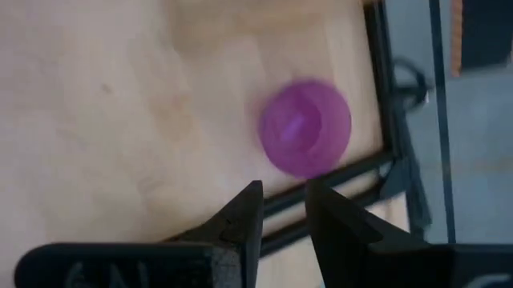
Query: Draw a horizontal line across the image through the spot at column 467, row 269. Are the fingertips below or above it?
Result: Above.
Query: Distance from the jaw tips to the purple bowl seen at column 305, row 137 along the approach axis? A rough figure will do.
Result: Roughly 24 cm.
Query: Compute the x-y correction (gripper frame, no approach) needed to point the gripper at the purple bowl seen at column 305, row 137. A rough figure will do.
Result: Right 5 cm; down 6 cm.
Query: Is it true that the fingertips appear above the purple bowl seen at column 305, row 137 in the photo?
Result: No.
